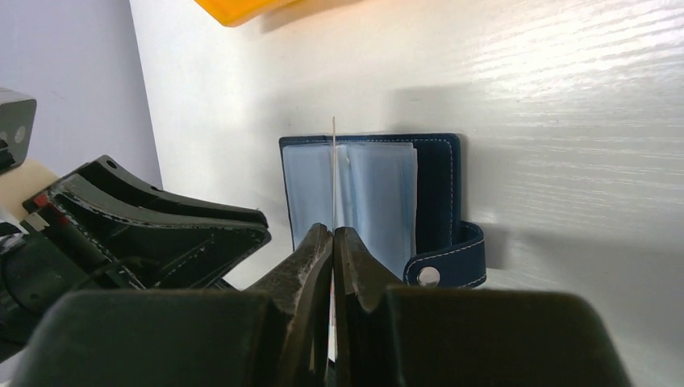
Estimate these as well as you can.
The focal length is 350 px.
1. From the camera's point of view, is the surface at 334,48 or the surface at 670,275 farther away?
The surface at 334,48
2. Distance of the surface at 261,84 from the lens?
0.296 m
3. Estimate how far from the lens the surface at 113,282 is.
0.200 m
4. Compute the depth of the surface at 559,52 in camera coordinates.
0.127 m
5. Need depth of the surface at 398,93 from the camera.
0.186 m
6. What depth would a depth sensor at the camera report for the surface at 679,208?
0.110 m
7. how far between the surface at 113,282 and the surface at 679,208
0.260 m
